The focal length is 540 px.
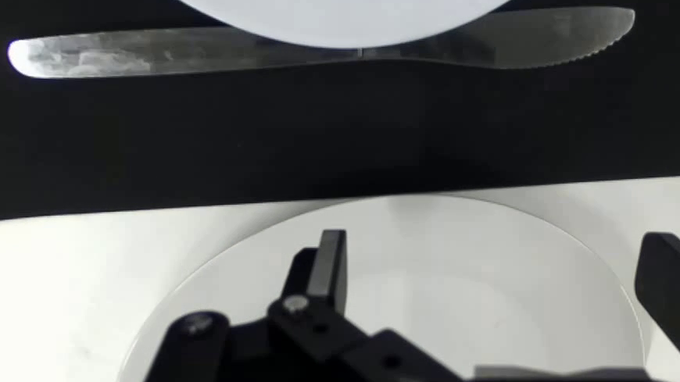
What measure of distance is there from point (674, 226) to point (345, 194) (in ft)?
0.51

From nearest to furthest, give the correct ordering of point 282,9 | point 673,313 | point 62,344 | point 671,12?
point 673,313 < point 282,9 < point 671,12 < point 62,344

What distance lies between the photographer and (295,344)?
10.3cm

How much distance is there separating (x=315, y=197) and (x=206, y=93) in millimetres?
58

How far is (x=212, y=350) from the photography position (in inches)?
3.98

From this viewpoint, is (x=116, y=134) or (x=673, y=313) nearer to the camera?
(x=673, y=313)

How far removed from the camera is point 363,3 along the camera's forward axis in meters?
0.17

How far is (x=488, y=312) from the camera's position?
242mm

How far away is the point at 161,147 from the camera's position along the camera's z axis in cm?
20.4

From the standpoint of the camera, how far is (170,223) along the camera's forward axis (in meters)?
0.22

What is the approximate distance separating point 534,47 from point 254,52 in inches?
4.02

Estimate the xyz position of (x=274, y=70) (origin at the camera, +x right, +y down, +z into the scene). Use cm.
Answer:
(-2.3, -4.3, 19.3)

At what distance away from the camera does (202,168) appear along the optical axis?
209mm

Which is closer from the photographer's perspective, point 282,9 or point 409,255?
point 282,9

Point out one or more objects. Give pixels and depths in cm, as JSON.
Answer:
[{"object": "silver metal table knife", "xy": [269, 53], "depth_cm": 18.9}, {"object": "larger round white plate", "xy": [441, 294], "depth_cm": 23.6}]

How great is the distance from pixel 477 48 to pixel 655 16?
0.07 m

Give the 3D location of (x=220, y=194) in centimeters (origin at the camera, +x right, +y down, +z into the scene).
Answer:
(-4.6, 0.1, 21.4)

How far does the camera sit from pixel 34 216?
0.702ft
